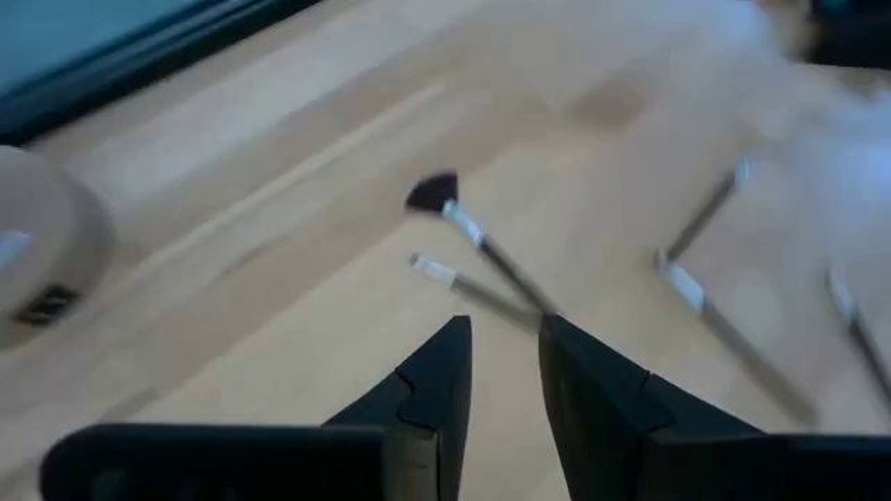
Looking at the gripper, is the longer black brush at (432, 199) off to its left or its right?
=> Left, as far as I can tell.
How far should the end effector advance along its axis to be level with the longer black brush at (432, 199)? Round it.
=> Approx. 25 cm.
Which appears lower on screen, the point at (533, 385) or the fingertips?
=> In the frame, the point at (533, 385) appears lower than the fingertips.
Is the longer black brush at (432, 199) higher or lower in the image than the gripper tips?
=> The longer black brush at (432, 199) is higher in the image.
